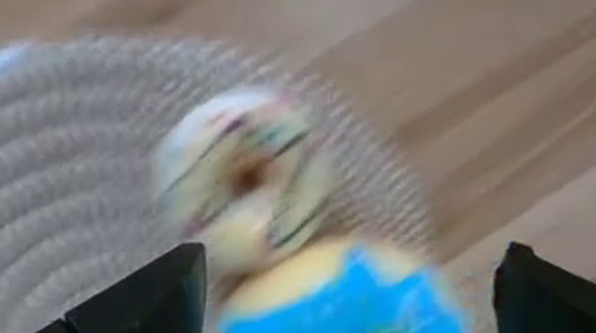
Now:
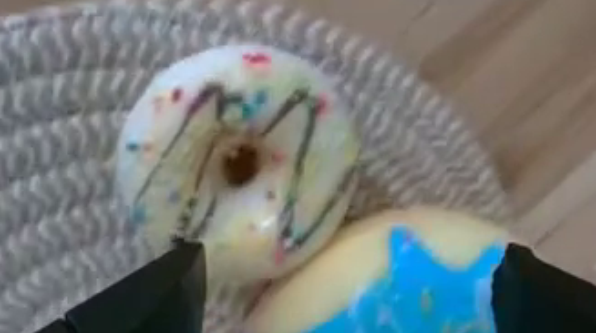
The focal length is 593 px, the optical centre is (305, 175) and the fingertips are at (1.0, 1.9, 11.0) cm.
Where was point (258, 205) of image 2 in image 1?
[255, 212]
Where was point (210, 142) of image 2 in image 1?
[230, 160]
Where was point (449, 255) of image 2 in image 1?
[386, 274]
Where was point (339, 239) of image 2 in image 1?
[306, 249]
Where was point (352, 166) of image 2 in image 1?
[326, 198]
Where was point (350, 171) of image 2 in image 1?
[324, 201]
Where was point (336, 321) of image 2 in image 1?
[292, 311]
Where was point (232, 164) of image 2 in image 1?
[245, 178]
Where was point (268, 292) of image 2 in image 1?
[245, 281]
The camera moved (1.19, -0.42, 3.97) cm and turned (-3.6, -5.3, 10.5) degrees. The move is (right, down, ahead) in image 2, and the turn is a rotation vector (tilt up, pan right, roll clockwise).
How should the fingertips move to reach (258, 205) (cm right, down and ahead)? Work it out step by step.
Match in image 1: (255, 212)
Lens distortion: small
Corrected for the turn = (255, 212) rotated by (3.6, 5.3, -10.5) degrees = (314, 178)
Disparity in x = 314 − 258 = 56 px
Pixels from centre = 314 − 305 = 9 px
Depth = (focal length × move right − pixels from centre × move ahead) ÷ disparity = (593 × 1.19 − 9 × 3.97) ÷ 56 = (705.67 − 35.73) ÷ 56 = 669.94 ÷ 56 = 12.0 cm
Right of the camera = (x − centre x) × depth ÷ focal length = (258 − 305) × 12.0 ÷ 593 = -1.0 cm
Down from the camera = (y − centre y) × depth ÷ focal length = (205 − 175) × 12.0 ÷ 593 = 0.6 cm
Offset = (right, down, depth) − fingertips = (-1.0, 0.6, 12.0) − (1.0, 1.9, 11.0) = (-2.0, -1.3, 1.0) cm
Between the fingers? maybe
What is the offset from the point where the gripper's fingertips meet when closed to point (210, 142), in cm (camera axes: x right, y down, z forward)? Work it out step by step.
Match in image 1: (230, 160)
Lens distortion: small
Corrected for the turn = (230, 160) rotated by (3.6, 5.3, -10.5) degrees = (280, 132)
Disparity in x = 280 − 210 = 70 px
Pixels from centre = 280 − 305 = -25 px
Depth = (focal length × move right − pixels from centre × move ahead) ÷ disparity = (593 × 1.19 − (-25) × 3.97) ÷ 70 = (705.67 − (-99.25)) ÷ 70 = 804.92 ÷ 70 = 11.5 cm
Right of the camera = (x − centre x) × depth ÷ focal length = (210 − 305) × 11.5 ÷ 593 = -1.8 cm
Down from the camera = (y − centre y) × depth ÷ focal length = (142 − 175) × 11.5 ÷ 593 = -0.6 cm
Offset = (right, down, depth) − fingertips = (-1.8, -0.6, 11.5) − (1.0, 1.9, 11.0) = (-2.8, -2.5, 0.5) cm
Between the fingers? no
